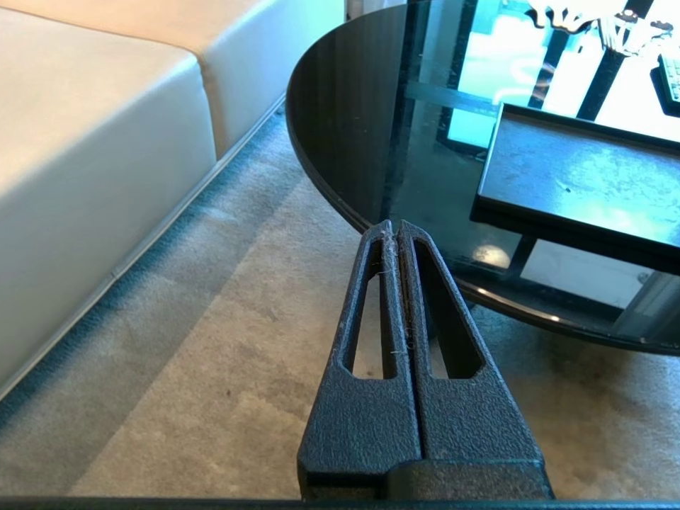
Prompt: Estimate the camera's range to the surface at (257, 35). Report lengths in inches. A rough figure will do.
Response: Around 43 in.

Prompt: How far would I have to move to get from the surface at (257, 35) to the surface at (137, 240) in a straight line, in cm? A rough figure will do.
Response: Straight line: 57 cm.

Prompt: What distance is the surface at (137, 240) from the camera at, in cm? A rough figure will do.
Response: Around 90 cm.

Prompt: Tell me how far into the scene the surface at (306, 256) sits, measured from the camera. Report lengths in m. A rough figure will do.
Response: Estimated at 1.10 m.

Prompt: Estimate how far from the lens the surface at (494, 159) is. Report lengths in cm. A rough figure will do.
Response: 63 cm from the camera.

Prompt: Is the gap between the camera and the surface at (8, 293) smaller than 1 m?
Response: yes

